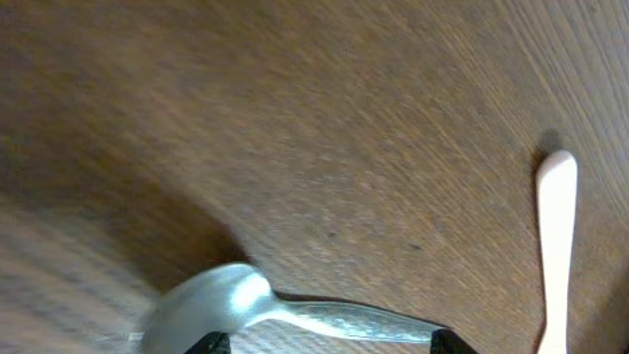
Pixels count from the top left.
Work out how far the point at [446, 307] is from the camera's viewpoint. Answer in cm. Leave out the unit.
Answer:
16.8
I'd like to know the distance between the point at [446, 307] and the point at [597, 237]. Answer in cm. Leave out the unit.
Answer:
10.5
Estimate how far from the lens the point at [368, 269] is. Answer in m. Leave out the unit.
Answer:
0.144
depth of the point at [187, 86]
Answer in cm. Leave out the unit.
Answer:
10.4
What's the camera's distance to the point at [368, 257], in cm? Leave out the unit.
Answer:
14.2
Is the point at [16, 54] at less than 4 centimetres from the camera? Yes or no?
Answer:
no
